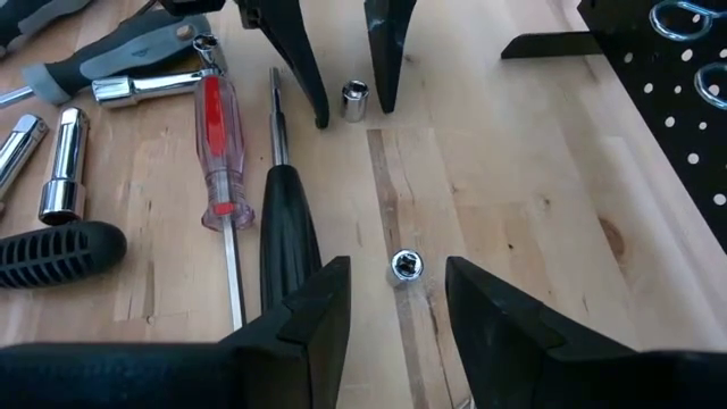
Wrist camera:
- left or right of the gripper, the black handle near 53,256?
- left
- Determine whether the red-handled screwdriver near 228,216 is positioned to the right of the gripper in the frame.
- nope
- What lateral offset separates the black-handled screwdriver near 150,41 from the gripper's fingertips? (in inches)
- left: 5.4 in
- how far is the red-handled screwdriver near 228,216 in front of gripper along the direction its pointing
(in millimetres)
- around 68 mm
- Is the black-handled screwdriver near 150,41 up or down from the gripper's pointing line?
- up
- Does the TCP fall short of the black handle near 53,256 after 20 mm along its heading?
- yep
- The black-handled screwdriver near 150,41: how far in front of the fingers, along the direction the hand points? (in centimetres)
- around 13.7 cm
